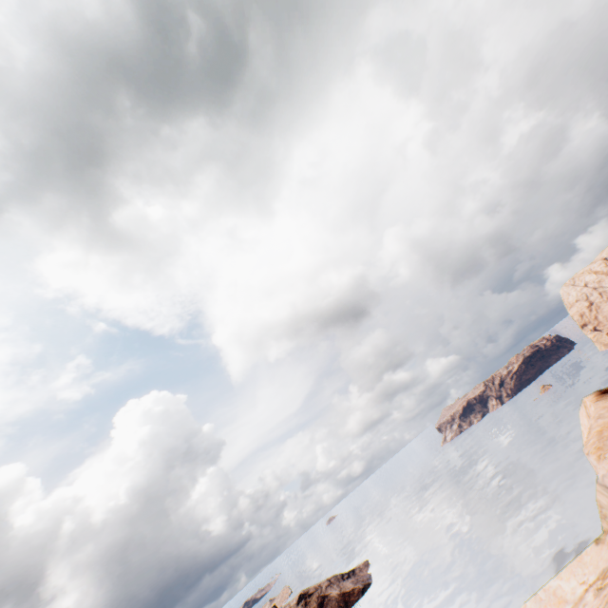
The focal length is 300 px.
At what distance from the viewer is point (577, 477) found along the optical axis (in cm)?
5900

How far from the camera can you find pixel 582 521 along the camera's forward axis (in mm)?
47625

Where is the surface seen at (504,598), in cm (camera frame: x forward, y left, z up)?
(4534, -2997, -4400)

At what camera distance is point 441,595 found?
190ft

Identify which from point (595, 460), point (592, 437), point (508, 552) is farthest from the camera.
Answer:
point (508, 552)

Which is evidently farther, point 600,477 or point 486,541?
point 486,541

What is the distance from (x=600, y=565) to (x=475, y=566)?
6460cm

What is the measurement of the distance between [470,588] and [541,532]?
51.9 feet

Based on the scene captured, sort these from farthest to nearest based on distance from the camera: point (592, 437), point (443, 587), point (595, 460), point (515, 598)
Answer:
1. point (443, 587)
2. point (515, 598)
3. point (592, 437)
4. point (595, 460)

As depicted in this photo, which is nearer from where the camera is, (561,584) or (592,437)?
(561,584)

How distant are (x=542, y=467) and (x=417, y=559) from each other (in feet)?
129

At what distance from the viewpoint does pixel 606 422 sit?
1911 cm

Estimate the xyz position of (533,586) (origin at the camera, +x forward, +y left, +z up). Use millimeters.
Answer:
(43438, -32782, -40383)

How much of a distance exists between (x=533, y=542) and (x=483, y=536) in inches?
659

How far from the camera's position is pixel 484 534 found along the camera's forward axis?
65.9 meters

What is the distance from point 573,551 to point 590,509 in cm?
900

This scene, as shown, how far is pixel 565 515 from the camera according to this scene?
5178 centimetres

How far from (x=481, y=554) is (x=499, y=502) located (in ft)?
61.1

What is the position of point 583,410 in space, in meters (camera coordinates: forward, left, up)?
(25.95, -23.88, -9.12)

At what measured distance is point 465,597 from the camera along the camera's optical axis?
5228cm

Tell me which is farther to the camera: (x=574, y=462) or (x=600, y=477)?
(x=574, y=462)

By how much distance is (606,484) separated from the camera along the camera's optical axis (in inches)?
507

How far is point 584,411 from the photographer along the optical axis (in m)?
25.7
